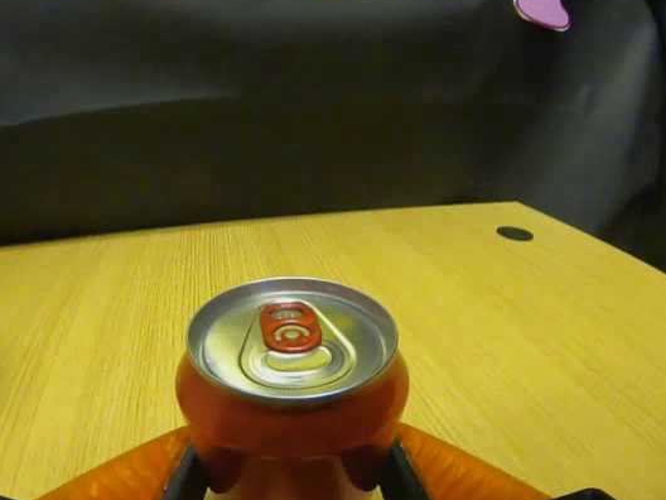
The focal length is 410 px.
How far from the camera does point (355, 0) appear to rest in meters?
0.40

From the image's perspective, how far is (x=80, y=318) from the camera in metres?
0.30

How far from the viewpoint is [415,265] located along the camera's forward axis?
16.40 inches

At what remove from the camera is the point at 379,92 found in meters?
0.47

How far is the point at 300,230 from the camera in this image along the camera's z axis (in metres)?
0.50

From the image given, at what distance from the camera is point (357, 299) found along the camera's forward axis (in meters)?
0.12

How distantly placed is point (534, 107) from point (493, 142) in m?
0.11

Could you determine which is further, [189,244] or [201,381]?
[189,244]

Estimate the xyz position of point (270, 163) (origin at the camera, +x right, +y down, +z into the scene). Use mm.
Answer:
(-76, -123, 487)

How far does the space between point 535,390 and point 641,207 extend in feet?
2.36

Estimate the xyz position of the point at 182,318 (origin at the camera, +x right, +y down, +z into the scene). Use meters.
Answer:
(-0.126, 0.065, 0.318)

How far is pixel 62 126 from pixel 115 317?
0.819ft

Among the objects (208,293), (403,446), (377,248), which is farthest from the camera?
(377,248)

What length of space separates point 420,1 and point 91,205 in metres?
0.51

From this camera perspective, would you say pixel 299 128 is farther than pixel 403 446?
Yes

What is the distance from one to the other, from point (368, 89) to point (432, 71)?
0.318ft

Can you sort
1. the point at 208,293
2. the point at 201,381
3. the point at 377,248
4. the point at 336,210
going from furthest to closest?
the point at 336,210 → the point at 377,248 → the point at 208,293 → the point at 201,381

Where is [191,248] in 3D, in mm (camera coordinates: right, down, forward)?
(-165, -3, 451)

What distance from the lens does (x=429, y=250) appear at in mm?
452

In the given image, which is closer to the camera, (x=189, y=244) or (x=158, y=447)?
(x=158, y=447)

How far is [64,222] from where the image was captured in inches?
16.66

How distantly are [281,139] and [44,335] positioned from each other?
0.36 meters

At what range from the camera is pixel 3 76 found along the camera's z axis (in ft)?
0.96
